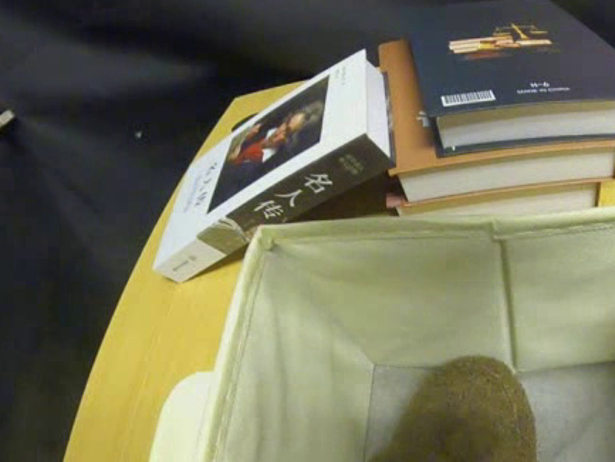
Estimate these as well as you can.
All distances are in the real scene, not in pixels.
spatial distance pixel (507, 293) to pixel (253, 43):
0.624 m
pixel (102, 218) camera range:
0.843 m
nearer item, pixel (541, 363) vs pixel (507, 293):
Pixel (507, 293)
